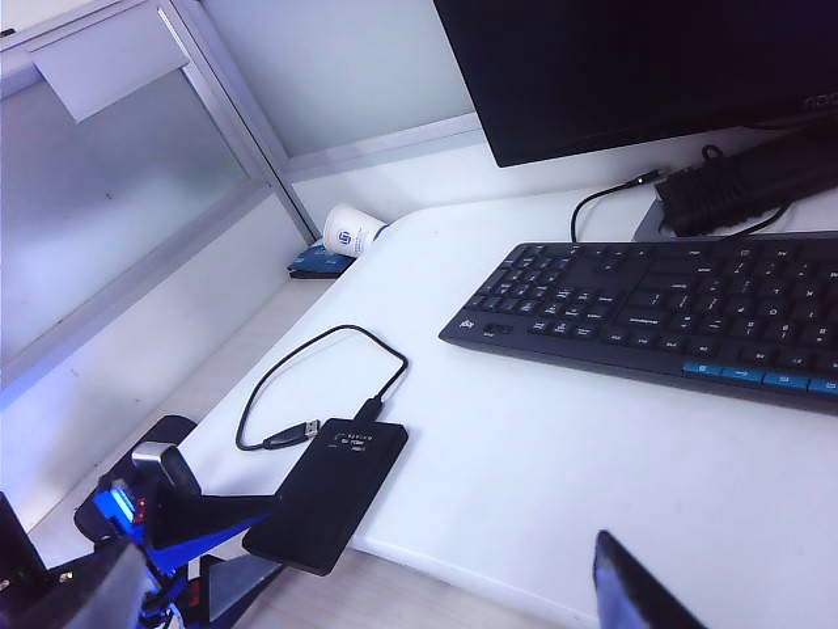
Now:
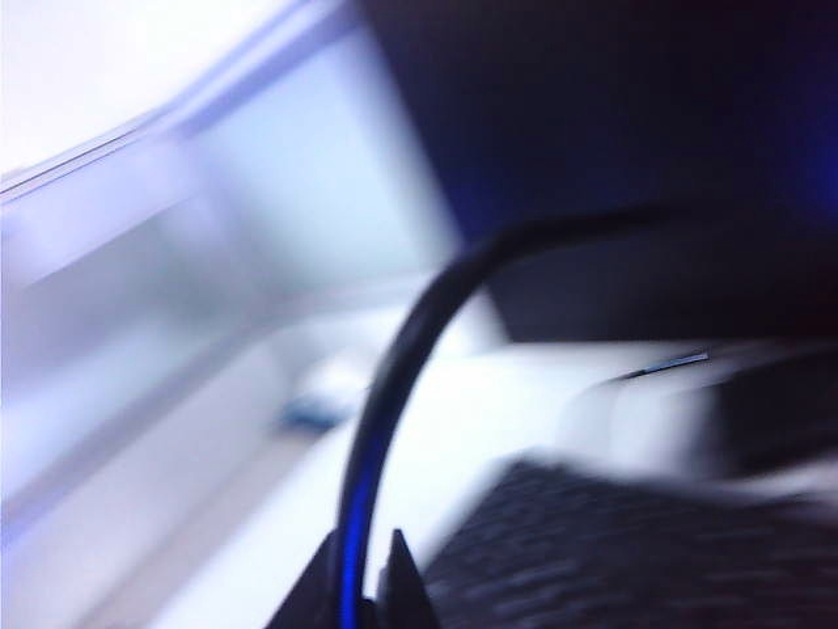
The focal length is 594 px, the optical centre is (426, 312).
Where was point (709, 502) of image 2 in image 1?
[671, 243]
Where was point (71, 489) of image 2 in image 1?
[118, 312]
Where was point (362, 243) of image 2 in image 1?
[373, 94]
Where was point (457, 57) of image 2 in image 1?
out of view
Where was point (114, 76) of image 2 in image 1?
out of view
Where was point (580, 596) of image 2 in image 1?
[583, 304]
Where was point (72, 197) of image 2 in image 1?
[102, 44]
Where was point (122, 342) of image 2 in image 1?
[150, 187]
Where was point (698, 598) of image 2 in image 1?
[665, 289]
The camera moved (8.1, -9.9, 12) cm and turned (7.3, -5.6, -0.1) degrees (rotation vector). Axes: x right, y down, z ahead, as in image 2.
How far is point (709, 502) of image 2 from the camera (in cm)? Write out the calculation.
Match in image 1: (671, 243)
Lens distortion: small
Without the rotation = (671, 243) rotated by (-7.3, 5.6, 0.1) degrees = (740, 318)
Shift in y = 318 − 502 = -184 px
Pixels from centre = 318 − 312 = 6 px
Depth = (focal length × move down − pixels from centre × move ahead) / shift = (594 × (-9.9) − 6 × 12) / (-184) = (-5880.6 − 72) / (-184) = -5952.6 / (-184) = 32.4 cm
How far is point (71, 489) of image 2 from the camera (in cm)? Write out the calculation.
Match in image 1: (118, 312)
Lens distortion: small
Without the rotation = (118, 312) rotated by (-7.3, 5.6, 0.1) degrees = (186, 386)
Shift in x = 186 − 71 = 115 px
Pixels from centre = 186 − 426 = -240 px
Depth = (focal length × move right − pixels from centre × move ahead) / shift = (594 × 8.1 − (-240) × 12) / 115 = (4811.4 − (-2880)) / 115 = 7691.4 / 115 = 66.9 cm
